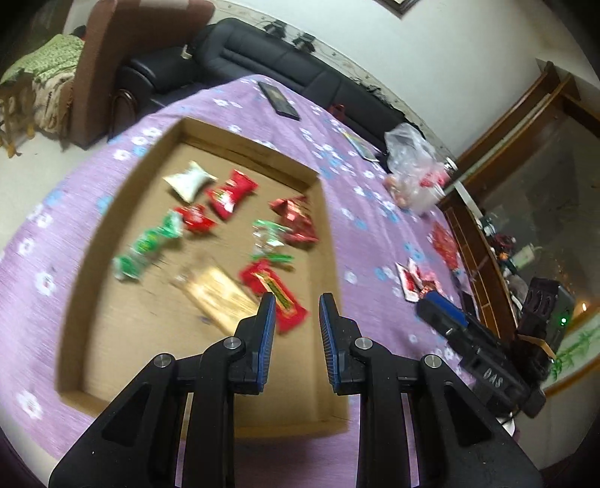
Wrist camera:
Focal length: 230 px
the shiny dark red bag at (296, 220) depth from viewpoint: 257 millimeters
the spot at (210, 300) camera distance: 165 millimeters
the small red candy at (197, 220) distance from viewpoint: 188 millimeters
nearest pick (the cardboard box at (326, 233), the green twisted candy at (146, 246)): the green twisted candy
